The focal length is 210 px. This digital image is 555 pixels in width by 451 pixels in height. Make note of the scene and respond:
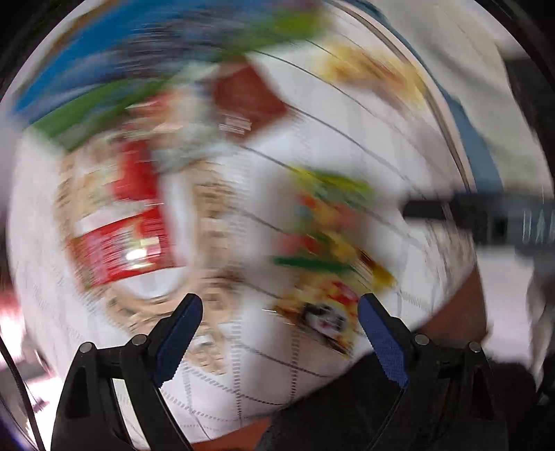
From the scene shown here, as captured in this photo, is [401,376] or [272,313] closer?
[401,376]

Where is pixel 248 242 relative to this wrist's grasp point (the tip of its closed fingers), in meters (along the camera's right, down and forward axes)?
(-0.023, -0.029, 0.027)

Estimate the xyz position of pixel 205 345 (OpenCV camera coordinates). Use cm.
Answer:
(-6.0, 9.0, 15.0)

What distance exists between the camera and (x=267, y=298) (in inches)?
6.16

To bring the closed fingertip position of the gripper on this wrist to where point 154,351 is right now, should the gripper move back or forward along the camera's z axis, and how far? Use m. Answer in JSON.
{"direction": "back", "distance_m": 0.069}

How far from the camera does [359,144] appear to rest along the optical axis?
0.16m

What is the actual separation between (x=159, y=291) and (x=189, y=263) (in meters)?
0.04

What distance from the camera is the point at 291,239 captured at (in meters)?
0.16

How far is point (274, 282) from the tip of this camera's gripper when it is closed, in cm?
2.7

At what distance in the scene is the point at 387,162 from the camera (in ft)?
0.55

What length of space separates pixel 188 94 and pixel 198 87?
11mm

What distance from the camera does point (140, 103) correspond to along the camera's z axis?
5.25 inches

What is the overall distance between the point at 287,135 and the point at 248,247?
9.4 cm

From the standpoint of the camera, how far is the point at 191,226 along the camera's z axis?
15.4 cm

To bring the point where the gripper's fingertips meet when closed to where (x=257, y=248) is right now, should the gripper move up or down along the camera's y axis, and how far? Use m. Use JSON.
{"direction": "up", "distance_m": 0.025}

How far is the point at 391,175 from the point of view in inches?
6.57

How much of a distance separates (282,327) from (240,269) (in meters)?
0.06

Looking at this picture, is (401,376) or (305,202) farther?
(305,202)

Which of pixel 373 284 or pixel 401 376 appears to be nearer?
pixel 401 376

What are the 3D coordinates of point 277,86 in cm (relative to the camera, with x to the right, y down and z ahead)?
(-0.2, -13.4, 16.0)

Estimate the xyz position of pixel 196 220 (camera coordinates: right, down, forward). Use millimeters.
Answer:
(-63, -11, 154)

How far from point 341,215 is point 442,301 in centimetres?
16.2

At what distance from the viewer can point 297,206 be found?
0.16 m

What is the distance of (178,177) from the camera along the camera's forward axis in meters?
0.15

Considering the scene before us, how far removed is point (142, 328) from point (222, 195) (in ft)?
0.45
